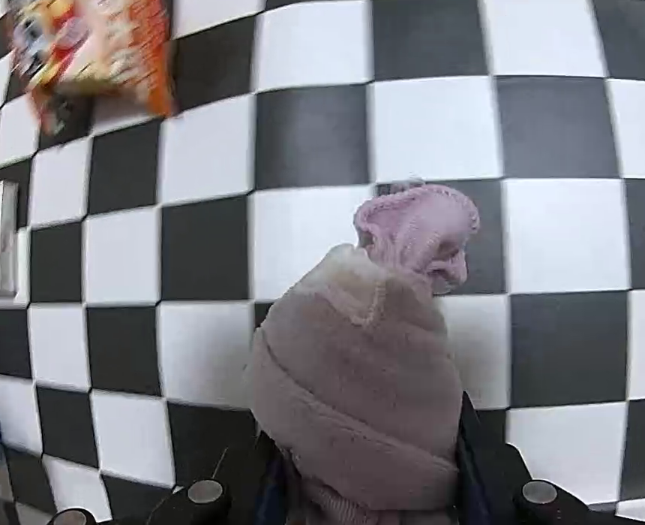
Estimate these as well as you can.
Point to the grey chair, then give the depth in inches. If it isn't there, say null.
null

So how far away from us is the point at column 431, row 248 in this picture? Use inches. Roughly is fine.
4 in

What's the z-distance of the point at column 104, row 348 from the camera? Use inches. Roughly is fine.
7 in

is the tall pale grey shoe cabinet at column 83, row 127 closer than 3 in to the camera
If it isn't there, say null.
null

